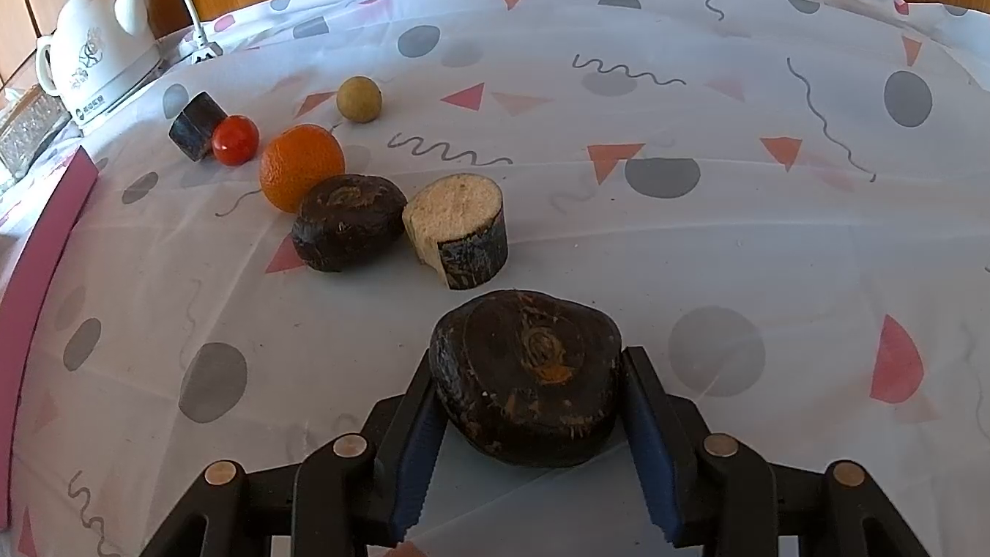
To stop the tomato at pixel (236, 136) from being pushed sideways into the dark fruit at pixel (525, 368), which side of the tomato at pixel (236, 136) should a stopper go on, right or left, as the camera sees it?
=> Right
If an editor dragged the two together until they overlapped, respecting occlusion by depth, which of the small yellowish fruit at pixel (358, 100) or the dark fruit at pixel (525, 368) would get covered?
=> The small yellowish fruit
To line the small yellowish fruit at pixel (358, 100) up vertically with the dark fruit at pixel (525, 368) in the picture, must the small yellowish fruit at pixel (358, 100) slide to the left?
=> No
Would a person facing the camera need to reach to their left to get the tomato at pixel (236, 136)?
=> No
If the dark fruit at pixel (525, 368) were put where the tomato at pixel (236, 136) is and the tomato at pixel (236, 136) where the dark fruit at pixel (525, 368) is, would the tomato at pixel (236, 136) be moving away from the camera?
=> No
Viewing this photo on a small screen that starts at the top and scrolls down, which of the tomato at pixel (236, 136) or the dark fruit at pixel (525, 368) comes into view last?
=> The dark fruit
